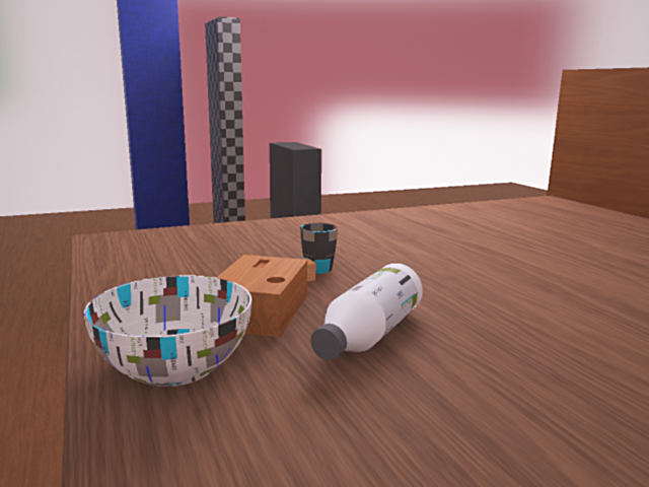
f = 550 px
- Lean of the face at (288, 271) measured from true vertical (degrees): 90 deg
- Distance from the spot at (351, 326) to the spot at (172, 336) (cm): 15.9 centimeters
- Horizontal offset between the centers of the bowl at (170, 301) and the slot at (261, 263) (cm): 17.1 centimeters
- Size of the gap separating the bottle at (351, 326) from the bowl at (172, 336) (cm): 5.7 centimeters
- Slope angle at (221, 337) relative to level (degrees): 81 deg
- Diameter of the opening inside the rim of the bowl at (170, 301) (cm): 13.7 centimeters
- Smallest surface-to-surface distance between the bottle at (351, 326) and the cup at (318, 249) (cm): 12.5 centimeters
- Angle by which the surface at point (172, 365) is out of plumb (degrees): 25 deg
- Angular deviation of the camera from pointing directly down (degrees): 74 deg
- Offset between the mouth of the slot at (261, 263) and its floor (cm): 0.5 centimeters
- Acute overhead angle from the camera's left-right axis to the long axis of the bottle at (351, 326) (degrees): 60 deg
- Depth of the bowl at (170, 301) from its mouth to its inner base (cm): 5.6 centimeters
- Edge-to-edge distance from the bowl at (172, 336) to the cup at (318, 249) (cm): 21.4 centimeters
